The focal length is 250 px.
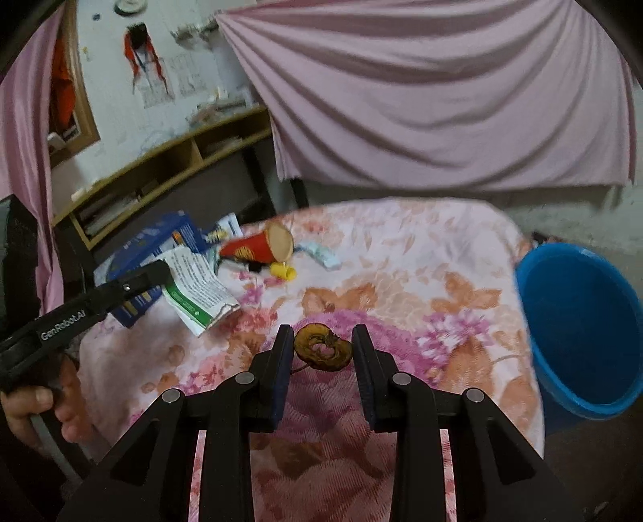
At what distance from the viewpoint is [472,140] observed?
72.4 centimetres

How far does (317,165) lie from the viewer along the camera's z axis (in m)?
1.09

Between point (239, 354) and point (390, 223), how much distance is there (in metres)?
0.24

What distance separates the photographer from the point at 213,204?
4.167ft

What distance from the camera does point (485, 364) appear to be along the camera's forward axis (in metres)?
0.13

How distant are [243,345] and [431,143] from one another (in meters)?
0.98

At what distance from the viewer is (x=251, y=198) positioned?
1.50 meters

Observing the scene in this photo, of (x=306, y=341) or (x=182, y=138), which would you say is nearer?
(x=306, y=341)

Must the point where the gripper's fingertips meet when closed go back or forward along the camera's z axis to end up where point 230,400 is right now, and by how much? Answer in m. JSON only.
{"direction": "back", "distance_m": 0.064}

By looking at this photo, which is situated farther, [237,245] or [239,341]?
[237,245]

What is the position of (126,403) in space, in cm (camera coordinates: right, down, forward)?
(-19.7, 13.9, 16.6)

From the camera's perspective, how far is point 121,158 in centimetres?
75.9

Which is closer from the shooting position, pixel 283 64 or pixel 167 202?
pixel 283 64

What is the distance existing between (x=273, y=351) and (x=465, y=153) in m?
1.02

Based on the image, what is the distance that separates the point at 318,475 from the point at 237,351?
0.404ft

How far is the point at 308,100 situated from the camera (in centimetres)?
90.2

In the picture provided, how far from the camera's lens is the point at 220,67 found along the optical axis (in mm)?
1005

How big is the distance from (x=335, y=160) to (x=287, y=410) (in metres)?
1.06

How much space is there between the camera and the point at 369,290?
0.23 m

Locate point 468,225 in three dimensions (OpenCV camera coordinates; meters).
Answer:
(0.182, -0.052, 0.257)

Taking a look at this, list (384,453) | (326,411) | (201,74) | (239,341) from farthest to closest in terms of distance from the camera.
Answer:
(201,74) > (239,341) > (326,411) > (384,453)

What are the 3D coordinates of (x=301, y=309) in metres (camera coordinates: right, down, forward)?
(-0.015, 0.038, 0.222)

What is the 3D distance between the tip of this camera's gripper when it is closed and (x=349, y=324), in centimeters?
6.9

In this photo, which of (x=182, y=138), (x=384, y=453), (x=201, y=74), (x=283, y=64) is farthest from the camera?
(x=201, y=74)

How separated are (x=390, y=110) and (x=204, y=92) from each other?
100.7 cm

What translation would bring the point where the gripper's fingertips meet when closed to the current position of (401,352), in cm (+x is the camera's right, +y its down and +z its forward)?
(5.8, 2.4, 3.3)

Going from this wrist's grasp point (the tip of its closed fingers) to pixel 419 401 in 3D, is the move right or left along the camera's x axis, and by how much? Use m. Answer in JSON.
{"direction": "right", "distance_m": 0.030}
